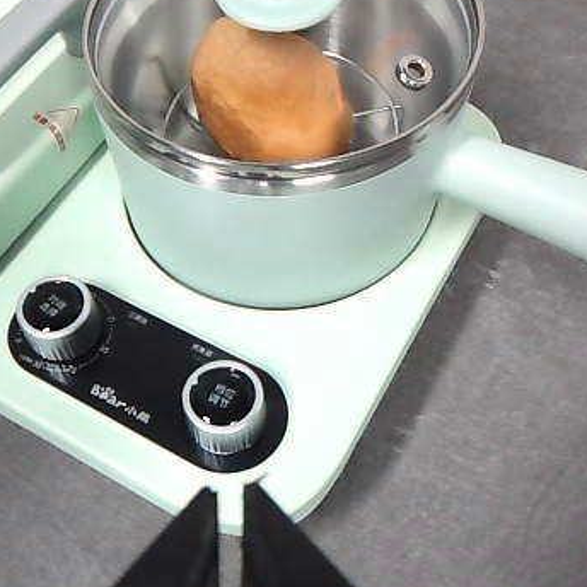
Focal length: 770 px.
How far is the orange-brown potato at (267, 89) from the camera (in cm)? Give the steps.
Physical size ~ 6.1 cm
Edges: (193, 89), (342, 89)
Apparent size = 342 - 193 = 149 px
Distance = focal length * physical size / apparent size = 770 * 6.1 / 149 = 31.5 cm
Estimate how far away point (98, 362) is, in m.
0.34
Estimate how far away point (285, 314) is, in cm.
34.7
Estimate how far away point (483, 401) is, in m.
0.38
